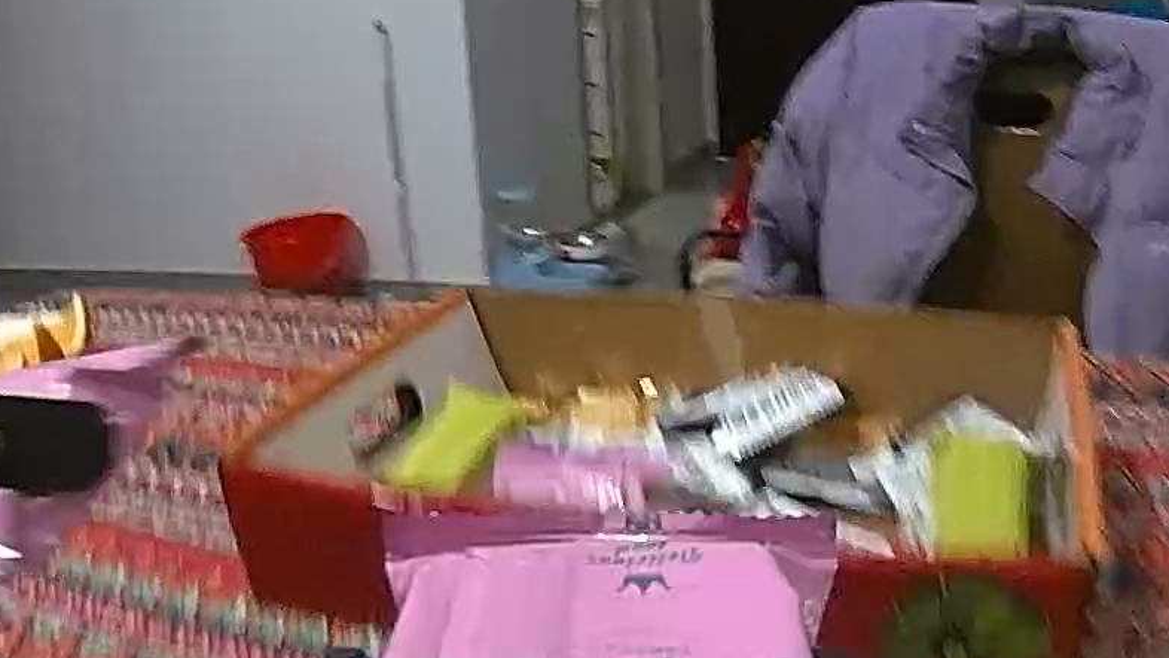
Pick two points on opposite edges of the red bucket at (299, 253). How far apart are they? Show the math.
Actual size ≈ 34.4 cm
Edge pixels: (249, 253), (368, 253)
Apparent size = 368 − 249 = 119 px
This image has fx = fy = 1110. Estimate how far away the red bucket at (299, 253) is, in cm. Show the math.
Depth = focal length × actual size / apparent size = 1110 × 34.4 / 119 = 320.9 cm
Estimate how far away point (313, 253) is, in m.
3.031
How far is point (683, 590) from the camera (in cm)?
13.8
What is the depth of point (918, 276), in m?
1.204
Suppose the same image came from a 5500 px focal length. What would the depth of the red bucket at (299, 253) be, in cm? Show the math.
Depth = focal length × actual size / apparent size = 5500 × 34.4 / 119 = 1589.9 cm
